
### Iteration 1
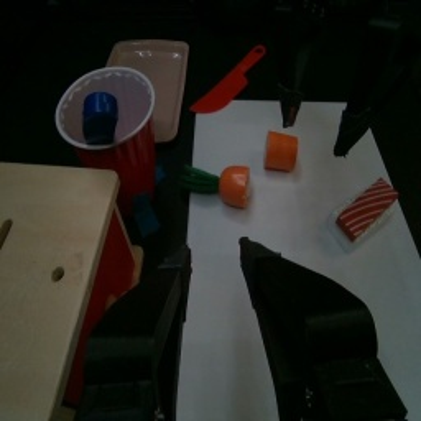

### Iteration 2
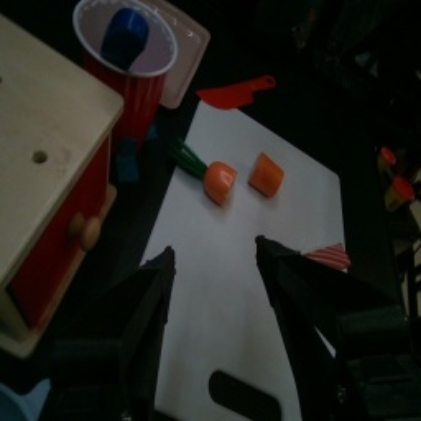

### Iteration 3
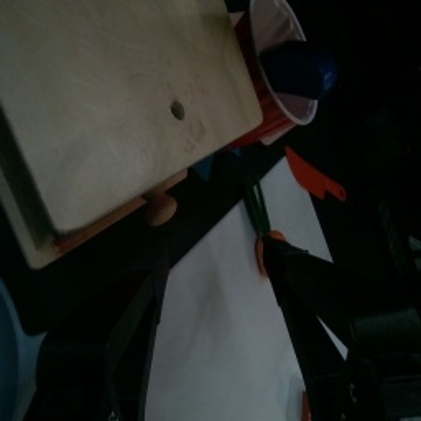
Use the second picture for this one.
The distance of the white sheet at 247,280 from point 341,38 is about 61.5 centimeters.
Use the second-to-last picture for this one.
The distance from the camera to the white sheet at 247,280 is 30.8 centimeters.
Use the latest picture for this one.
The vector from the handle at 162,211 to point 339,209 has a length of 41.0 centimeters.
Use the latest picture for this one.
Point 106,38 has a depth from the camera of 11.4 centimeters.
